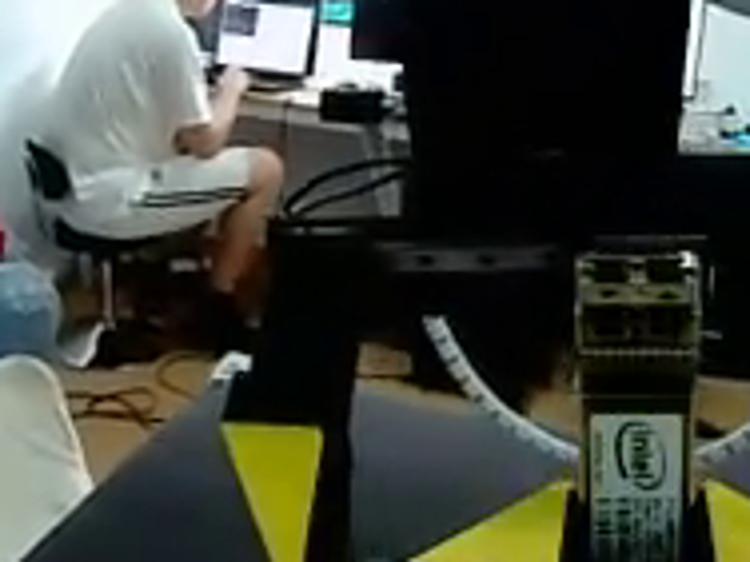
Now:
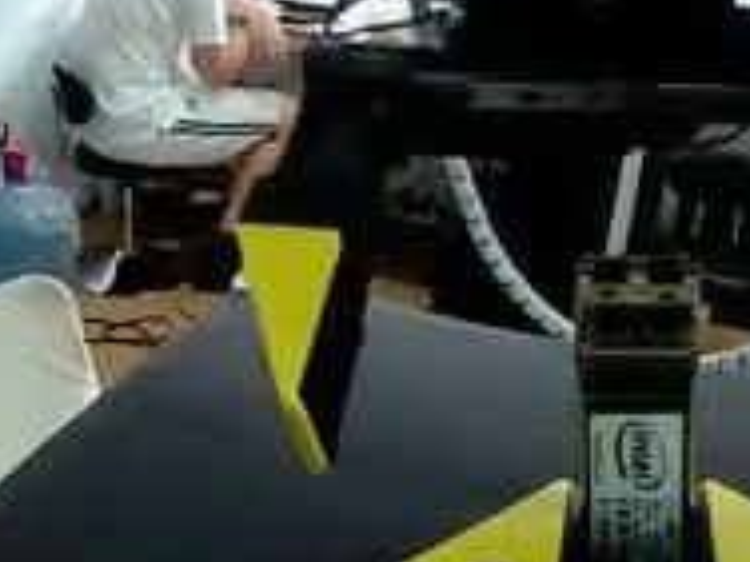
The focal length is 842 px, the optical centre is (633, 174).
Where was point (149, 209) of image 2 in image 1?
[128, 281]
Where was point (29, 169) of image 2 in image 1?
[8, 246]
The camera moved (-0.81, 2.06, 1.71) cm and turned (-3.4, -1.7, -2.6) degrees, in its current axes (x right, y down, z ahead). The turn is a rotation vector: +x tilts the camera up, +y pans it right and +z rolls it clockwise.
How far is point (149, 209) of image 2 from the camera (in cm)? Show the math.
Match in image 1: (128, 281)
Lens distortion: too large to triangulate
Depth by eye ≈ 228.8 cm
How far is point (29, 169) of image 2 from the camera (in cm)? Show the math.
Match in image 1: (8, 246)
Lens distortion: too large to triangulate
Depth by eye ≈ 153.5 cm
